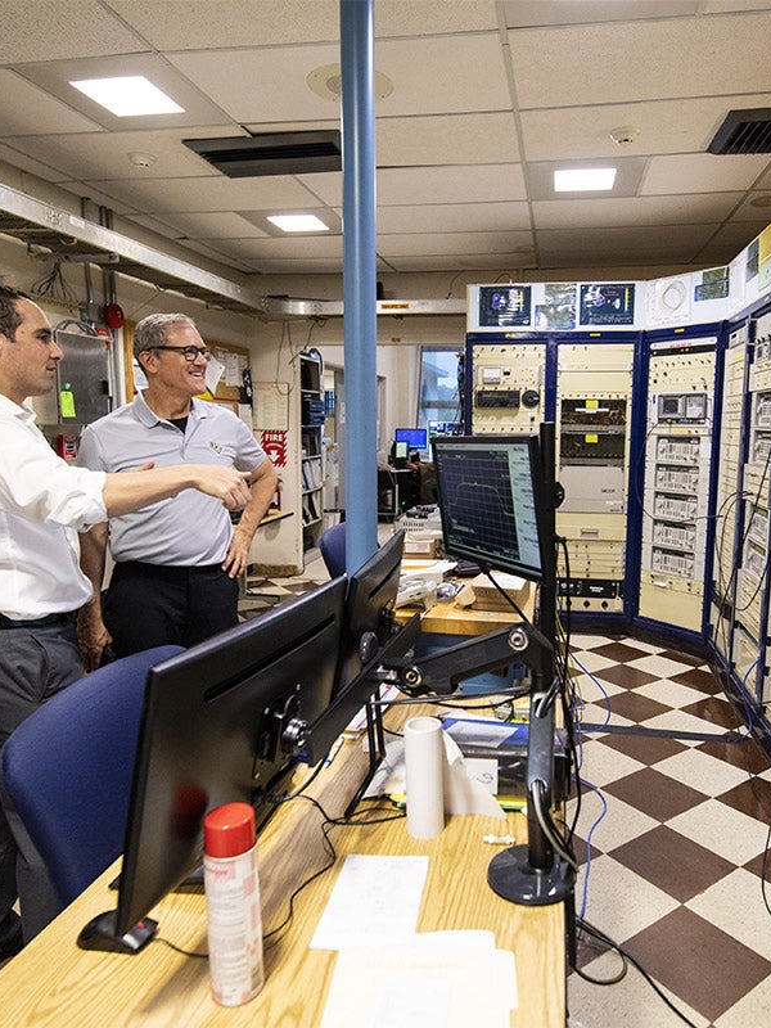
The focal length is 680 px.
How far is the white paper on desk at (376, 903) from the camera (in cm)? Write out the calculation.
Endpoints: (310, 946), (427, 857)
Physical size ≈ 21.3 cm
Size in the image = sqrt((427 - 310)^2 + (946 - 857)^2) = 147 px
Distance from the camera = focal length * physical size / size in the image = 680 * 21.3 / 147 = 98.5 cm
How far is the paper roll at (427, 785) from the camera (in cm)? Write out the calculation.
Endpoints: (423, 716), (427, 839)
Physical size ≈ 20.7 cm
Size in the image = sqrt((427 - 423)^2 + (839 - 716)^2) = 123 px
Distance from the camera = focal length * physical size / size in the image = 680 * 20.7 / 123 = 114.4 cm
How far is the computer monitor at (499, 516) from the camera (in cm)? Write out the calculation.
Endpoints: (529, 435), (530, 579)
Physical size ≈ 33.7 cm
Size in the image = sqrt((530 - 529)^2 + (579 - 435)^2) = 144 px
Distance from the camera = focal length * physical size / size in the image = 680 * 33.7 / 144 = 159.1 cm
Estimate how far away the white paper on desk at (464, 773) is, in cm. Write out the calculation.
Endpoints: (364, 792), (505, 813)
Physical size ≈ 25.2 cm
Size in the image = sqrt((505 - 364)^2 + (813 - 792)^2) = 143 px
Distance from the camera = focal length * physical size / size in the image = 680 * 25.2 / 143 = 119.8 cm
